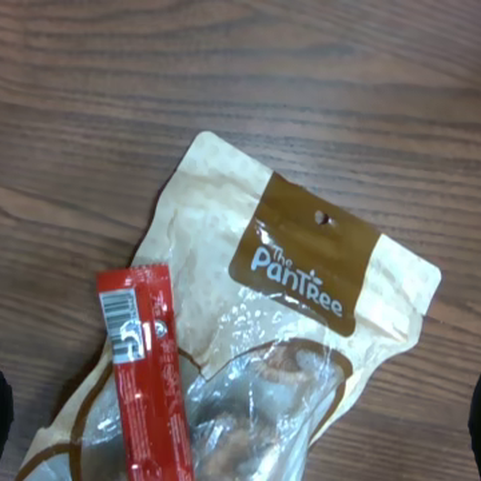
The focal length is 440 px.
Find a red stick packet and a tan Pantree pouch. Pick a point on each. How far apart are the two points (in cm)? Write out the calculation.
Red stick packet: at (144, 381), depth ≈ 19.3 cm
Tan Pantree pouch: at (299, 289), depth ≈ 20.6 cm
Difference in the image plane ≈ 8.1 cm
Depth difference = 20.6 - 19.3 = 1.3 cm
Total distance = √(difference in the image plane² + depth difference²) = √(8.1² + 1.3²) = 8.2 cm
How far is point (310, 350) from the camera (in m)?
0.208
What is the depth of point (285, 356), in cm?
20.8
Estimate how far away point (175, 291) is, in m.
0.204
